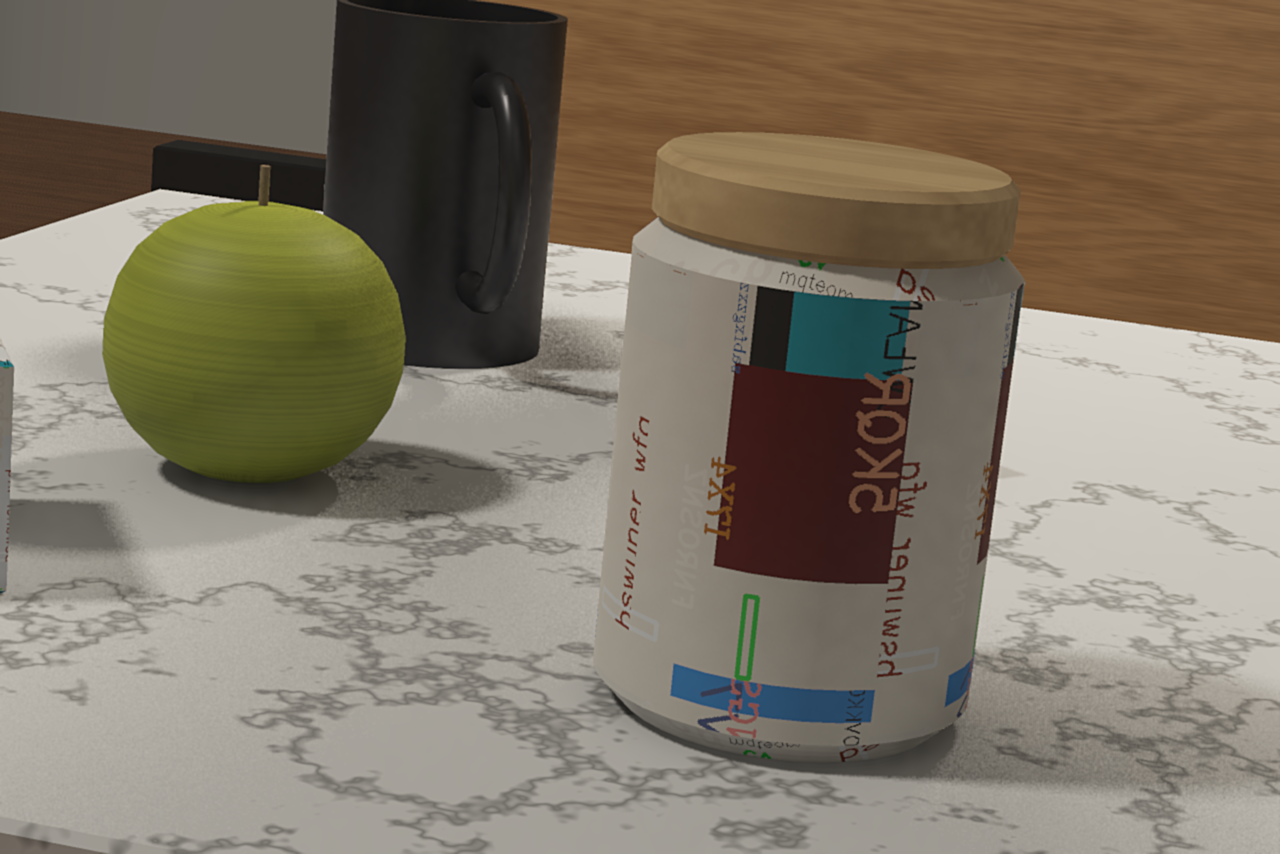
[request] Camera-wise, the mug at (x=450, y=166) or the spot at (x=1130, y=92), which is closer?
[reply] the mug at (x=450, y=166)
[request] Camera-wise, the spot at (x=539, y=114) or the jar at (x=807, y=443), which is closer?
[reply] the jar at (x=807, y=443)
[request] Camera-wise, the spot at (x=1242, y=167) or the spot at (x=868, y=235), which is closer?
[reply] the spot at (x=868, y=235)
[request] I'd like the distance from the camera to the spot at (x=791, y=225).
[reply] about 48.2 cm
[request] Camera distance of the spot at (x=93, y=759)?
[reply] about 47.7 cm
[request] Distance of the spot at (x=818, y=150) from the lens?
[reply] about 52.6 cm
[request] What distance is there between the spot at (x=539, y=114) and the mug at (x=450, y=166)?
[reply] about 3.5 cm
